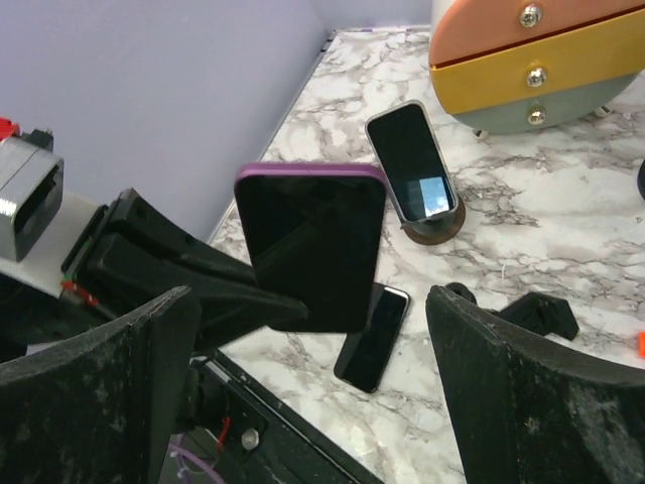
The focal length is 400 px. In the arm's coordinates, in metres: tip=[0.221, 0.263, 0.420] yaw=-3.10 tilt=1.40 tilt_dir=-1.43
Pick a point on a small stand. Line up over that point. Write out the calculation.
Small stand: at (435, 232)
Where the gripper would land: (486, 407)
Gap right in the image: about -0.022 m
Gap up in the image: about 0.232 m
Image right, in the arm's axes = (cos(yaw), sin(yaw)) = (cos(-3.10), sin(-3.10)) = (-0.999, -0.042)
Image up, in the arm's axes = (-sin(yaw), cos(yaw)) = (0.042, -0.999)
Move = gap right * image right + gap up * image up = -0.022 * (-0.999, -0.042) + 0.232 * (0.042, -0.999) = (0.032, -0.231) m
Target = tip + move = (0.221, 0.263) + (0.032, -0.231) = (0.253, 0.032) m
Distance to move = sqrt(0.032^2 + (-0.231)^2) = 0.233 m
Lined up to begin with (within 0.02 m)? 0.233 >= 0.02, so no
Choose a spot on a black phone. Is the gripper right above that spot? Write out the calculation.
Black phone: at (401, 138)
Where the gripper would land: (486, 407)
Gap right in the image: about -0.018 m
Gap up in the image: about 0.289 m
Image right, in the arm's axes = (cos(yaw), sin(yaw)) = (cos(-3.10), sin(-3.10)) = (-0.999, -0.042)
Image up, in the arm's axes = (-sin(yaw), cos(yaw)) = (0.042, -0.999)
Move = gap right * image right + gap up * image up = -0.018 * (-0.999, -0.042) + 0.289 * (0.042, -0.999) = (0.030, -0.288) m
Target = tip + move = (0.221, 0.263) + (0.030, -0.288) = (0.251, -0.025) m
Distance to move = sqrt(0.030^2 + (-0.288)^2) = 0.290 m
Lined up (within 0.02 m)? 0.290 >= 0.02, so no
